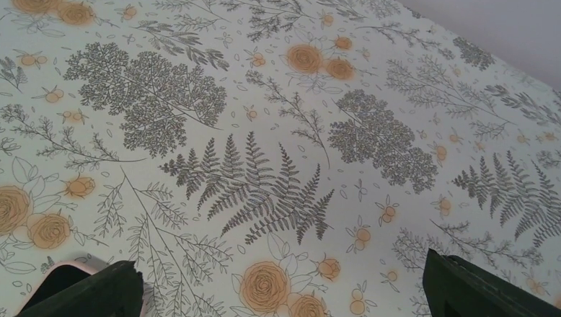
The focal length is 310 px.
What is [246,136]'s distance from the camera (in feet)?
0.977

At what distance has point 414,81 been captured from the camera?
35.9 centimetres

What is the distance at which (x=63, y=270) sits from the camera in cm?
22.1

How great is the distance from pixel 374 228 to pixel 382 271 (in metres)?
0.039

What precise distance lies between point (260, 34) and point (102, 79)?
168 millimetres

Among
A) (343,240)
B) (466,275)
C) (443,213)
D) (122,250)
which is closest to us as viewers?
(466,275)

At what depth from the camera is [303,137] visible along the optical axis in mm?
307

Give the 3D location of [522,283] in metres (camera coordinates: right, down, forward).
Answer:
(0.230, 0.119, 0.286)

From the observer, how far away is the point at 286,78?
33.1 cm

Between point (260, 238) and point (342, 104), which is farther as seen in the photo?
point (342, 104)

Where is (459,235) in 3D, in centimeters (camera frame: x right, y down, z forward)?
(17.4, 7.4, 29.5)

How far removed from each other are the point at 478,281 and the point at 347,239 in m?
0.207

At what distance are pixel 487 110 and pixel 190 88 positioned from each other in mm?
337

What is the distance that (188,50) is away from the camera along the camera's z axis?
0.325 meters

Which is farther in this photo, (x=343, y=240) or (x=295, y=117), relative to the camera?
(x=295, y=117)

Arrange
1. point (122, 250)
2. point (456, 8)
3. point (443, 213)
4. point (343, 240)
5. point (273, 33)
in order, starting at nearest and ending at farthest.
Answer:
point (122, 250)
point (343, 240)
point (443, 213)
point (273, 33)
point (456, 8)

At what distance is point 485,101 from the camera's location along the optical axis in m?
0.365

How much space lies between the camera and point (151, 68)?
0.309 metres

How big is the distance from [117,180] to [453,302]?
0.260 meters

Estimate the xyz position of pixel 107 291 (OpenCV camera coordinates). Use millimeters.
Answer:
(-44, 34, 78)

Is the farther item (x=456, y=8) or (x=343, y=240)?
(x=456, y=8)

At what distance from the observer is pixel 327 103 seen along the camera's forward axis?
1.075 feet

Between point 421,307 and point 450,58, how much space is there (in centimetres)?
29.5
